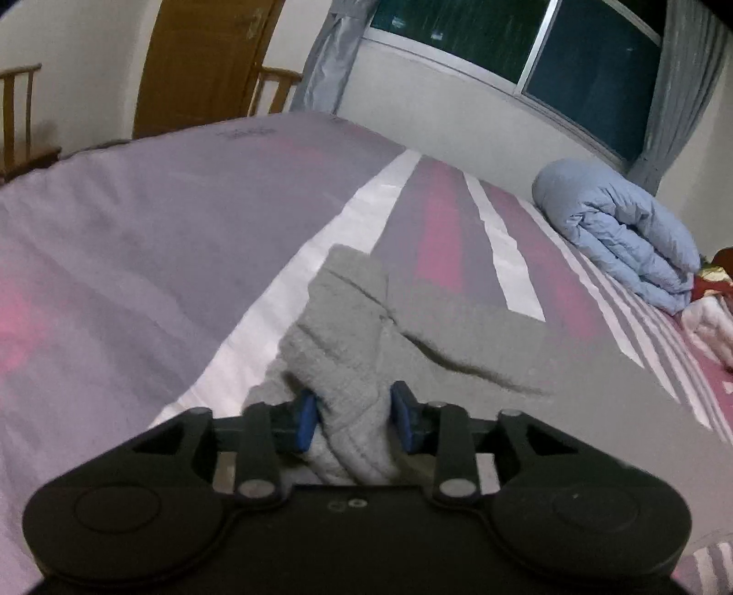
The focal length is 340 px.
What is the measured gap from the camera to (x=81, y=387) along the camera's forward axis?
118 mm

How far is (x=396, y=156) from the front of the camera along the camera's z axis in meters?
0.799

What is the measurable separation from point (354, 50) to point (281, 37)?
0.380m

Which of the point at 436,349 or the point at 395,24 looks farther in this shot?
the point at 395,24

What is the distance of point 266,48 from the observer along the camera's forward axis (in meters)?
1.247

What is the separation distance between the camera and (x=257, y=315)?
0.654 feet

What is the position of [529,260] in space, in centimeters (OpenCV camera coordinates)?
(26.1, -7.7, 47.3)

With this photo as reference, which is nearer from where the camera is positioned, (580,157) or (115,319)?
(115,319)

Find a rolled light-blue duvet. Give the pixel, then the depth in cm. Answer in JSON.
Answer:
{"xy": [613, 238], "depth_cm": 67.8}

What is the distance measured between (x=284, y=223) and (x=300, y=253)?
0.173 feet

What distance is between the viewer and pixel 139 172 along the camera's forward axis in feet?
0.992

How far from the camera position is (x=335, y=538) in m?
0.047

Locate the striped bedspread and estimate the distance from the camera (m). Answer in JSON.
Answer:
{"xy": [137, 256], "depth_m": 0.202}

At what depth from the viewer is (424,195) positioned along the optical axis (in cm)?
56.0

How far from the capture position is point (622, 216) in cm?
65.5

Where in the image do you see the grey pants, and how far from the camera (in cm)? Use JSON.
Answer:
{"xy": [457, 357], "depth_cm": 19.5}

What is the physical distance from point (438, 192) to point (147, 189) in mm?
501

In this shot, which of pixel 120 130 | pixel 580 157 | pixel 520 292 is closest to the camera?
pixel 520 292

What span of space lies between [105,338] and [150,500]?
0.444 feet

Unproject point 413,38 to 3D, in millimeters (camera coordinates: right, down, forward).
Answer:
(258, -1264, 1199)
